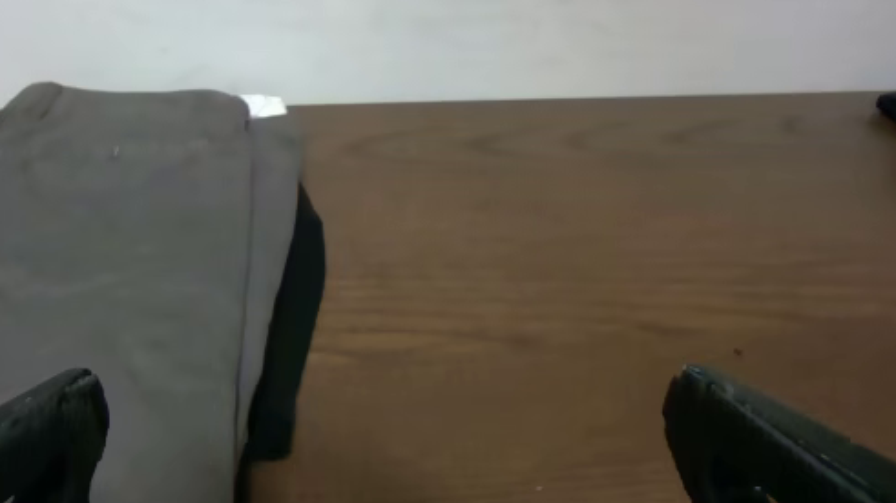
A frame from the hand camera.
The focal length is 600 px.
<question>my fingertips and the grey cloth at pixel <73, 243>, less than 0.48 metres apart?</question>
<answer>Yes</answer>
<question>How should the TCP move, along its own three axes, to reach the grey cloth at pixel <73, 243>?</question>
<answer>0.185 metres to the left, 0.109 metres down, 0.226 metres forward</answer>
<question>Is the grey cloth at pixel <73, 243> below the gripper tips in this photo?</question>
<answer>No</answer>
